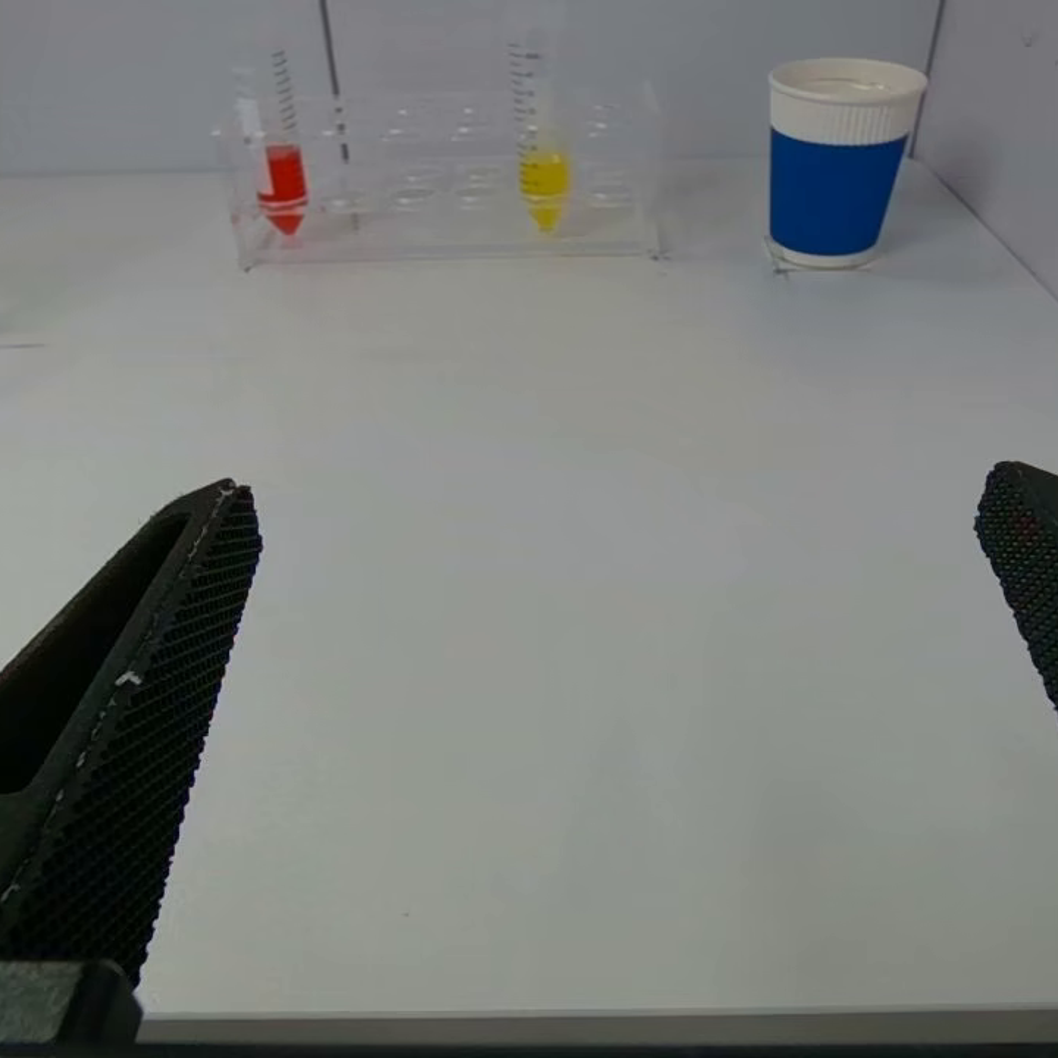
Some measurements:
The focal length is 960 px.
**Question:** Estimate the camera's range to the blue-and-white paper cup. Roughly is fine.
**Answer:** 17 in

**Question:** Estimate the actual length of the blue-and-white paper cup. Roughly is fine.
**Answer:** 4 in

